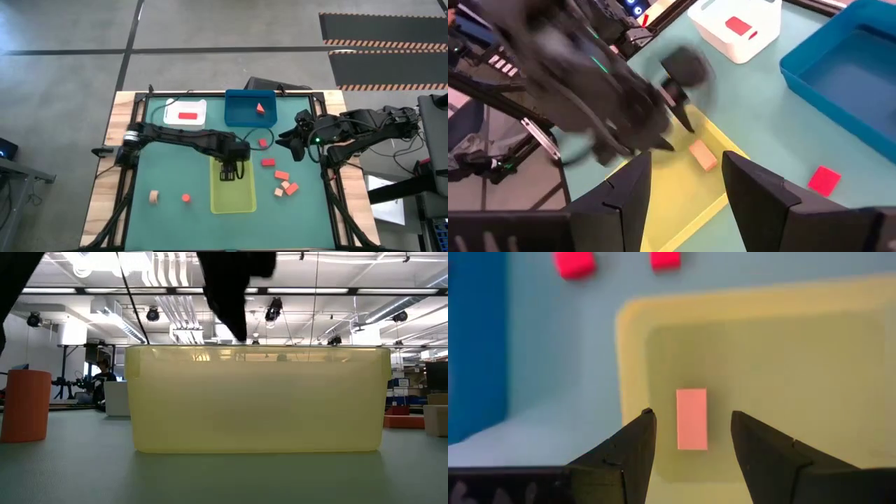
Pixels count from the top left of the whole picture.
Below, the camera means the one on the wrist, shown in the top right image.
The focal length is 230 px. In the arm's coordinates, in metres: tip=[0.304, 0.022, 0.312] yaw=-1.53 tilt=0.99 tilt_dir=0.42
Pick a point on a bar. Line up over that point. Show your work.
Bar: pixel (703, 155)
Going straight down, the gripper lands at: (780, 228)
Error right in the picture ≈ -0.111 m
Error up in the picture ≈ 0.136 m
Picture right, in the arm's axes = (cos(yaw), sin(yaw)) = (cos(-1.53), sin(-1.53)) = (0.041, -0.999)
Picture up, in the arm's axes = (-sin(yaw), cos(yaw)) = (0.999, 0.041)
Move = error right × picture right + error up × picture up = -0.111 × (0.041, -0.999) + 0.136 × (0.999, 0.041) = (0.131, 0.116) m
Goal = tip + move = (0.304, 0.022) + (0.131, 0.116) = (0.435, 0.138) m
Length of the move = √(0.131² + 0.116²) = 0.175 m
Lined up before moving (within 0.02 m)? 0.175 ≥ 0.02, so no
